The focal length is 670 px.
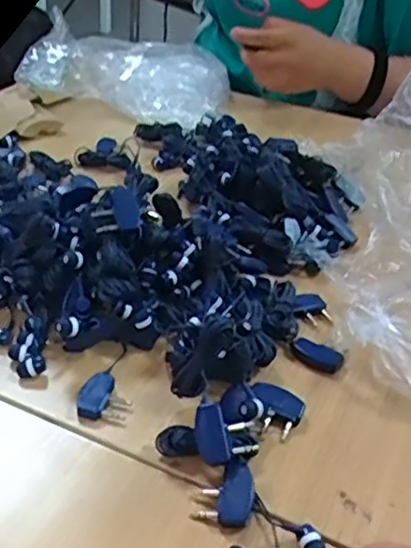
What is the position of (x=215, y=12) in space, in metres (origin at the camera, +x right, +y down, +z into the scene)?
(0.016, -0.428, 1.118)

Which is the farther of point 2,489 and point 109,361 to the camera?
point 109,361

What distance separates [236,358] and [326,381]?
0.071 m

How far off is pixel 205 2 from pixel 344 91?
0.358 metres

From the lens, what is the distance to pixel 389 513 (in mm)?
367

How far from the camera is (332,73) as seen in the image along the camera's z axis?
90.0 centimetres

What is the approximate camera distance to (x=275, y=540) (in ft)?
1.146

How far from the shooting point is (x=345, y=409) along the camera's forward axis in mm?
434

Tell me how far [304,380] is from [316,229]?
0.567 ft

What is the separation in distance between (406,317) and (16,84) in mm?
596

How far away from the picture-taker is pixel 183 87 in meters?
0.846

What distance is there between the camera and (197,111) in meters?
0.811

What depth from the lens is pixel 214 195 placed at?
0.620 m

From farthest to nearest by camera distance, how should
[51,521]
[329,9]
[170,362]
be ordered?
[329,9] → [170,362] → [51,521]

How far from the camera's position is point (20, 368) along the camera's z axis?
435 mm

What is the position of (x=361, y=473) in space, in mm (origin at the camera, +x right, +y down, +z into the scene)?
(90, 115, 390)

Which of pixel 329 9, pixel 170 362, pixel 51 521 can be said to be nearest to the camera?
pixel 51 521

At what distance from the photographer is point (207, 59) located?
92.9 cm

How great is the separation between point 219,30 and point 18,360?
83.1 cm

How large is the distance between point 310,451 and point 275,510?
0.051 metres

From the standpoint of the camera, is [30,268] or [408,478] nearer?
[408,478]

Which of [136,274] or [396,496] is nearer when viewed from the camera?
[396,496]

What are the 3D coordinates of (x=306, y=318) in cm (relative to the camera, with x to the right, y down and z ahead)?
(7.5, 3.3, 50.6)
